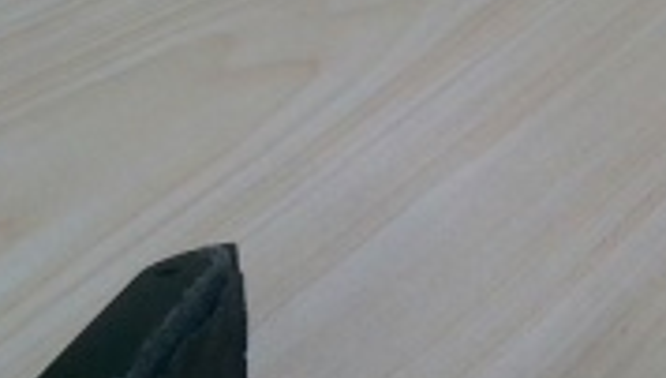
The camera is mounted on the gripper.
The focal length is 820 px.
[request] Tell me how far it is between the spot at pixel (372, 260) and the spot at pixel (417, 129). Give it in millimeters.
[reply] around 42 millimeters
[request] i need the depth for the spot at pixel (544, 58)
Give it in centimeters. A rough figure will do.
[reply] around 22 centimeters
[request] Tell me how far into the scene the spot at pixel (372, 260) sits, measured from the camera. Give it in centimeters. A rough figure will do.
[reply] around 17 centimeters
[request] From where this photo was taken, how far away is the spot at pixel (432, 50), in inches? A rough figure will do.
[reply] around 9 inches
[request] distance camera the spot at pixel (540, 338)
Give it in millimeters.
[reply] around 162 millimeters
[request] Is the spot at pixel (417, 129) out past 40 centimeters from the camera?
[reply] nope
